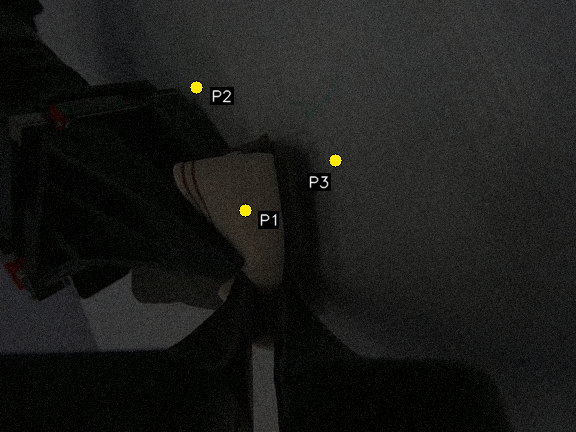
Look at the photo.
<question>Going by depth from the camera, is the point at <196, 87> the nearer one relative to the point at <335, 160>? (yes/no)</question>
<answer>no</answer>
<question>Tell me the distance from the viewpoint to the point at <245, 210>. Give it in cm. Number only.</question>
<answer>12.5</answer>
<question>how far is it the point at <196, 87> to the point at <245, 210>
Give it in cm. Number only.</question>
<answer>8.3</answer>
